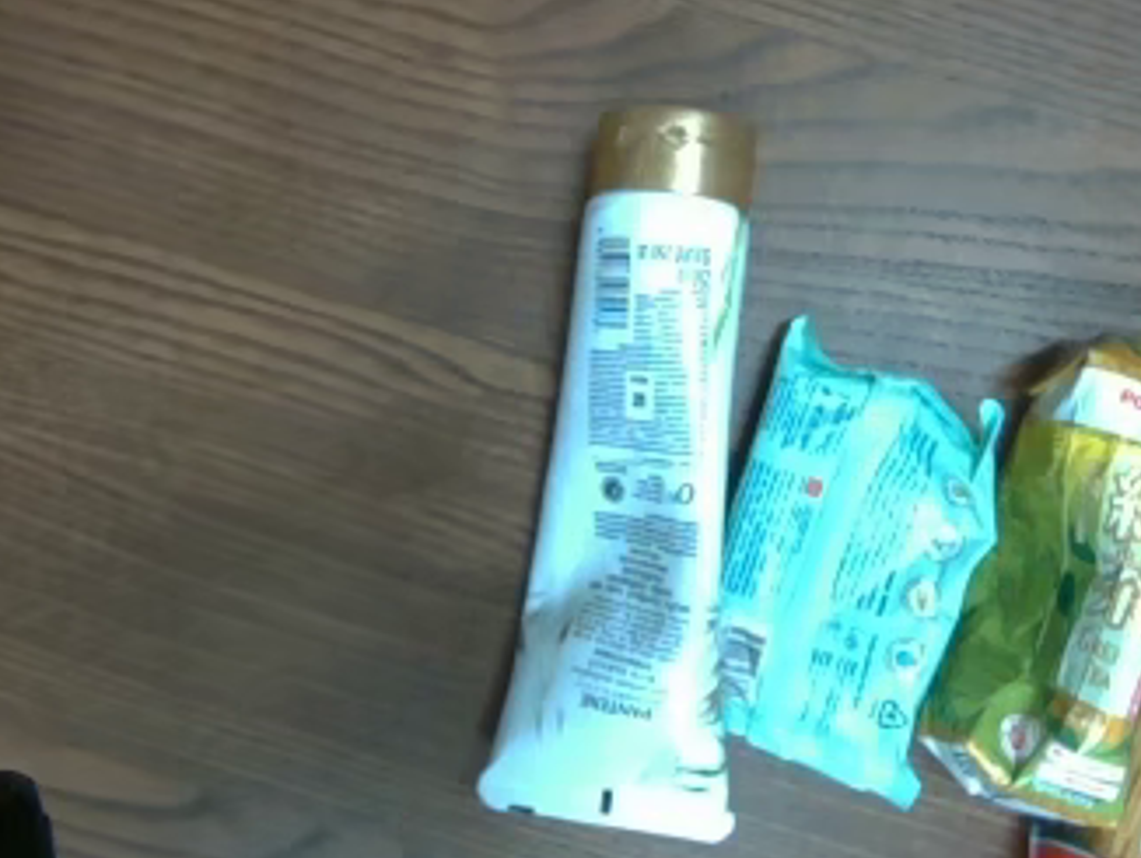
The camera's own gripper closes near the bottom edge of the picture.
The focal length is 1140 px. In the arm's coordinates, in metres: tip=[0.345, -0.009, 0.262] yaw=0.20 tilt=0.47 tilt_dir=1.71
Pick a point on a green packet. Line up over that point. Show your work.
Green packet: at (862, 527)
Going straight down, the gripper lands at: (602, 563)
Offset right in the image ≈ 0.078 m
Offset up in the image ≈ 0.011 m
Image right, in the arm's axes = (cos(yaw), sin(yaw)) = (cos(0.20), sin(0.20)) = (0.980, 0.199)
Image up, in the arm's axes = (-sin(yaw), cos(yaw)) = (-0.199, 0.980)
Move = offset right × image right + offset up × image up = 0.078 × (0.980, 0.199) + 0.011 × (-0.199, 0.980) = (0.074, 0.026) m
New position = tip + move = (0.345, -0.009) + (0.074, 0.026) = (0.419, 0.017) m
Length of the move = √(0.074² + 0.026²) = 0.078 m
Already lined up (within 0.02 m)? 0.078 ≥ 0.02, so no
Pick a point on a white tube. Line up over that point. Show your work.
White tube: at (607, 744)
Going straight down, the gripper lands at: (602, 563)
Offset right in the image ≈ 0.002 m
Offset up in the image ≈ -0.052 m
Image right, in the arm's axes = (cos(yaw), sin(yaw)) = (cos(0.20), sin(0.20)) = (0.980, 0.199)
Image up, in the arm's axes = (-sin(yaw), cos(yaw)) = (-0.199, 0.980)
Move = offset right × image right + offset up × image up = 0.002 × (0.980, 0.199) + (-0.052) × (-0.199, 0.980) = (0.012, -0.051) m
New position = tip + move = (0.345, -0.009) + (0.012, -0.051) = (0.357, -0.060) m
Length of the move = √(0.012² + (-0.051)²) = 0.052 m
Already lined up (within 0.02 m)? 0.052 ≥ 0.02, so no
